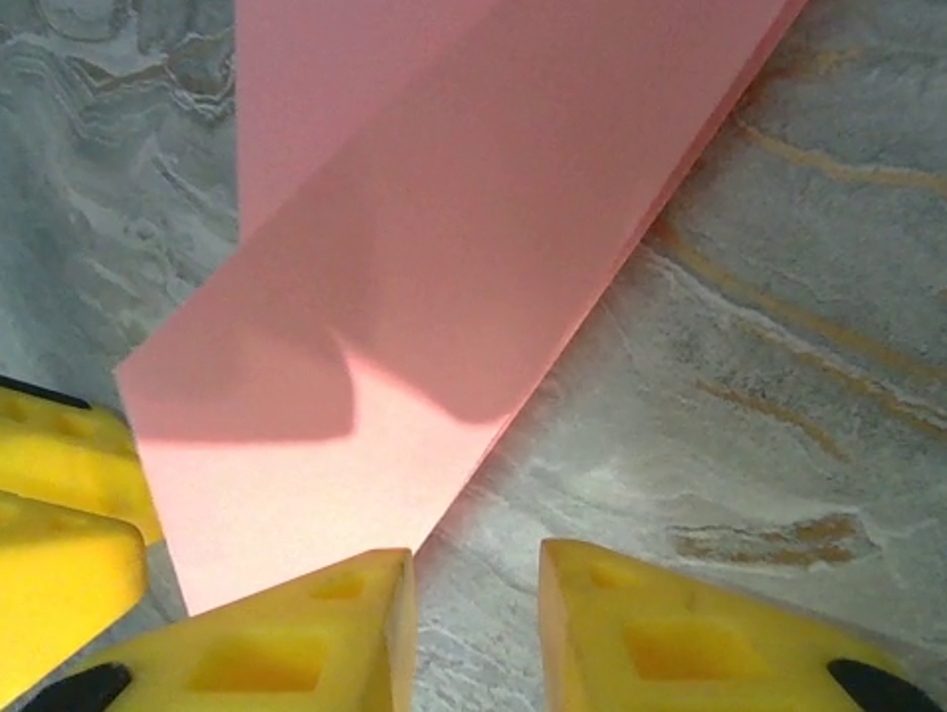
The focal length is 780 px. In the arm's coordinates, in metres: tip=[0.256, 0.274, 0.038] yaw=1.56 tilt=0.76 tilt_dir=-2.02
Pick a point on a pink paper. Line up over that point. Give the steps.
Pink paper: pixel (510, 14)
Where the gripper would land: (580, 518)
Gap right in the picture ~ -0.005 m
Gap up in the picture ~ 0.069 m
Picture right, in the arm's axes = (cos(yaw), sin(yaw)) = (cos(1.56), sin(1.56)) = (0.011, 1.000)
Picture up, in the arm's axes = (-sin(yaw), cos(yaw)) = (-1.000, 0.011)
Move = gap right * picture right + gap up * picture up = -0.005 * (0.011, 1.000) + 0.069 * (-1.000, 0.011) = (-0.069, -0.004) m
Target = tip + move = (0.256, 0.274) + (-0.069, -0.004) = (0.187, 0.270) m
Distance to move = sqrt((-0.069)**2 + (-0.004)**2) = 0.069 m
Already lined up (within 0.02 m)? 0.069 >= 0.02, so no
